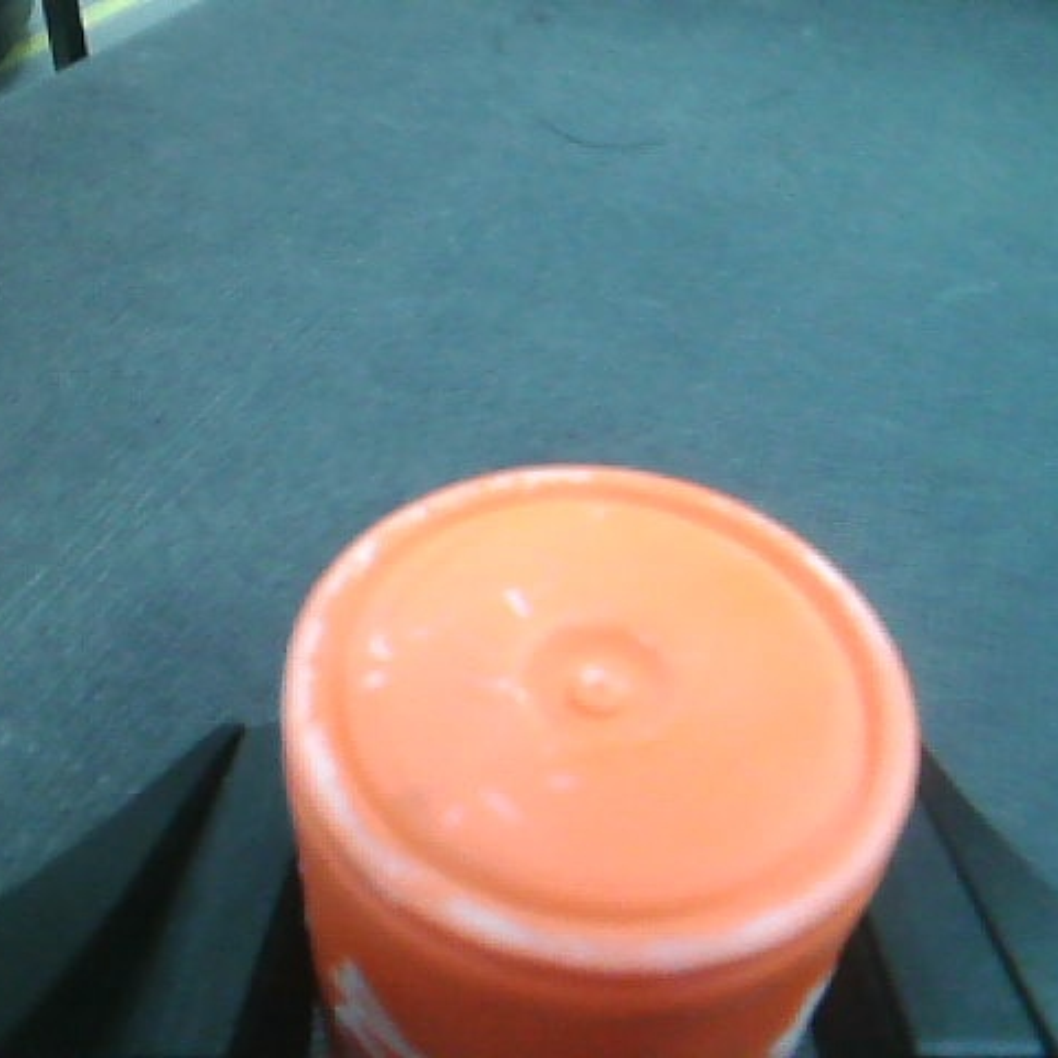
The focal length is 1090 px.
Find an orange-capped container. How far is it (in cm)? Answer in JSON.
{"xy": [600, 726], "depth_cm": 7.7}
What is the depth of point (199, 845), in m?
0.089
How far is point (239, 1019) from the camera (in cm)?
7.3
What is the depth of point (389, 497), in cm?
20.2
